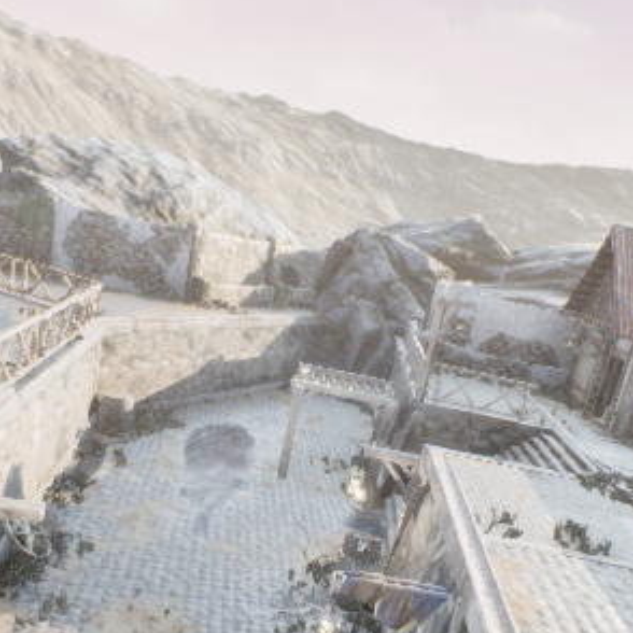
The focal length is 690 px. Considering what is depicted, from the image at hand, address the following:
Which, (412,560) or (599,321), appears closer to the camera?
(412,560)

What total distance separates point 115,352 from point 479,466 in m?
13.2

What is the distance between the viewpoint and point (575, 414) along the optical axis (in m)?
22.5

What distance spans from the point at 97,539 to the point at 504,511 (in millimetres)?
8895

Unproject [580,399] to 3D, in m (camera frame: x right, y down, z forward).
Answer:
(9.21, 2.99, 23.57)

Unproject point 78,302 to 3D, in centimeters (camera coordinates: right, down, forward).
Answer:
(-627, -20, 1890)

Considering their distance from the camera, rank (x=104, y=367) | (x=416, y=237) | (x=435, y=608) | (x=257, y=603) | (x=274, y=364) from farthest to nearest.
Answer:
1. (x=416, y=237)
2. (x=274, y=364)
3. (x=104, y=367)
4. (x=257, y=603)
5. (x=435, y=608)

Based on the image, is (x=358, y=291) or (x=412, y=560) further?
(x=358, y=291)

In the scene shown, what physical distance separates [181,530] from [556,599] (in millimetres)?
9750

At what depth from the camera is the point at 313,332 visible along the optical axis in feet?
113

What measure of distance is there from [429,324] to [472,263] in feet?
39.6

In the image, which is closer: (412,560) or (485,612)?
(485,612)

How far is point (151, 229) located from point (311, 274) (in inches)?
462

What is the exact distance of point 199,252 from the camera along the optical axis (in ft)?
101

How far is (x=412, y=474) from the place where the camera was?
15.2 metres

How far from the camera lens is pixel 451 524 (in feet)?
35.2

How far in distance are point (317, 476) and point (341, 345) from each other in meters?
13.2

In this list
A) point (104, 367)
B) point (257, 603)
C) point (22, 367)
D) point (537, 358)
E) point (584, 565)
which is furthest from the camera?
point (537, 358)

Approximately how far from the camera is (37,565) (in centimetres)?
1317

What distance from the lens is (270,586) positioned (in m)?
13.9

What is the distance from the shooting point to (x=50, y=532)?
1464 centimetres

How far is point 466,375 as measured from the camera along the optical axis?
25.8 metres

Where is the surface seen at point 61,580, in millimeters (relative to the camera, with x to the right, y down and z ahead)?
(-4950, 5145, 12817)
